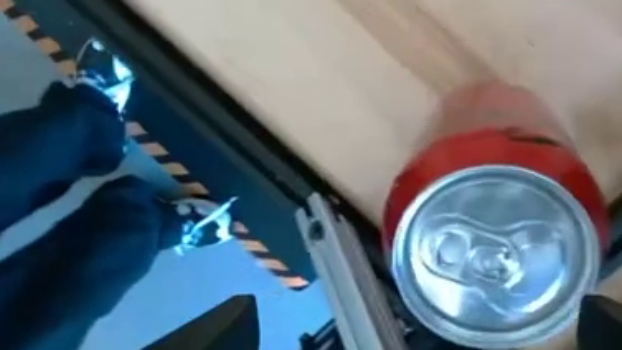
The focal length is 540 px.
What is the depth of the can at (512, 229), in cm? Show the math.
Actual size ~ 6.0 cm
Edge pixels: (406, 165), (596, 281)
Size in pixels = sqrt((596 - 406)**2 + (281 - 165)**2) = 223 px
Distance from the camera = focal length * actual size / size in pixels = 540 * 6.0 / 223 = 14.5 cm
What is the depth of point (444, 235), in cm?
14.5
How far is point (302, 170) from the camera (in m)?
0.283
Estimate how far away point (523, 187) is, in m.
0.138
